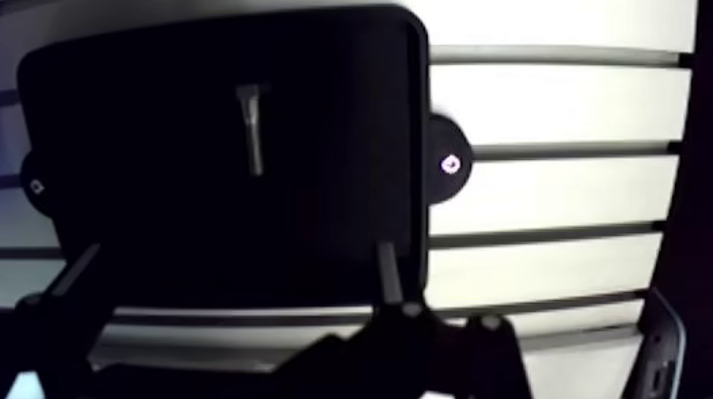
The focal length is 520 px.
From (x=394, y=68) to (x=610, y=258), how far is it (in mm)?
173

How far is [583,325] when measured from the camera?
307 mm

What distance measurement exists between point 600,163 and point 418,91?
0.113m

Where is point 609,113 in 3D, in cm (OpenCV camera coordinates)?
(13.1, -4.4, 24.5)

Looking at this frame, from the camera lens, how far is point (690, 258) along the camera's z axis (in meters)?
1.432

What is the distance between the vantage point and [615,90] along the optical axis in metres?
0.240

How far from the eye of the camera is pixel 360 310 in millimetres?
297

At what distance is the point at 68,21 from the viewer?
8.70 inches

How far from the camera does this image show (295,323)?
0.991 feet

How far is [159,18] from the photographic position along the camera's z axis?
22.3 cm

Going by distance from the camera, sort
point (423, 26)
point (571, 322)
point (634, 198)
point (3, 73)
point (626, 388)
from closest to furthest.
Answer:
point (423, 26), point (3, 73), point (634, 198), point (571, 322), point (626, 388)

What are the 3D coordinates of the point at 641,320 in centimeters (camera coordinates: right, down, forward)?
(19.8, 8.4, 31.5)

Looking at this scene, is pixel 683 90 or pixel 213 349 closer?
pixel 683 90

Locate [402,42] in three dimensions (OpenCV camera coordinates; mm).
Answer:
(21, -70, 225)

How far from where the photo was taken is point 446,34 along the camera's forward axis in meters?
0.229

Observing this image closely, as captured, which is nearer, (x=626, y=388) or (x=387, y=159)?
(x=387, y=159)

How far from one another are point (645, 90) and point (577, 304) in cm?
13.9

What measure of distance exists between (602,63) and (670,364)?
21.9 cm

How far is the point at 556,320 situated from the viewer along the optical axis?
305 millimetres

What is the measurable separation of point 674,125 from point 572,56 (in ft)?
0.244

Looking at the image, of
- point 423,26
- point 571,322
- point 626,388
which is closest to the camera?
point 423,26

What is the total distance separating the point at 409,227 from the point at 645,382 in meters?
0.223

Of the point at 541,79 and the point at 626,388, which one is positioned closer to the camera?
the point at 541,79
